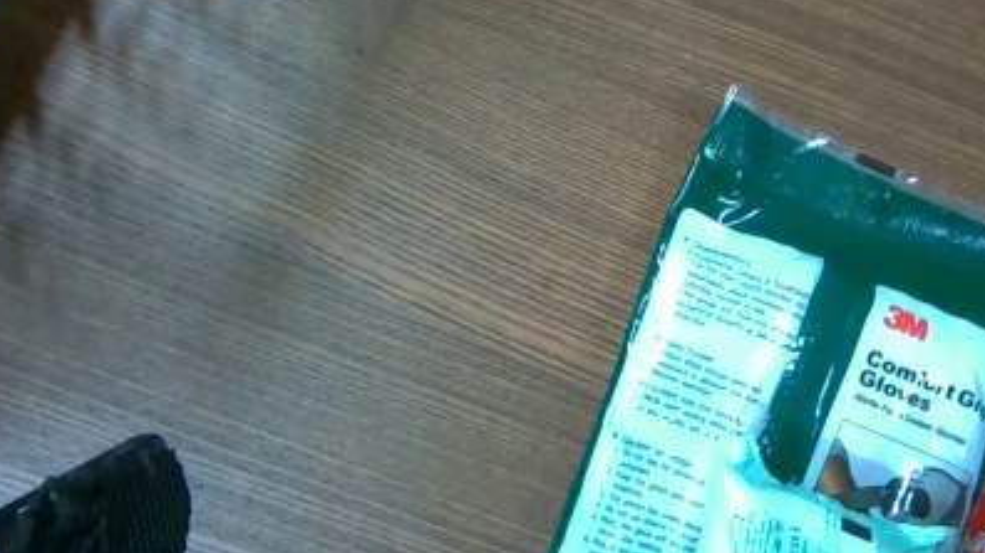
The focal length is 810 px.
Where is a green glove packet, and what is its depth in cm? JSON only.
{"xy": [807, 395], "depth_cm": 26.6}
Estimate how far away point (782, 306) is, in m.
0.27
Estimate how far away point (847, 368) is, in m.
0.27
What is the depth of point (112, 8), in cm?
28.2
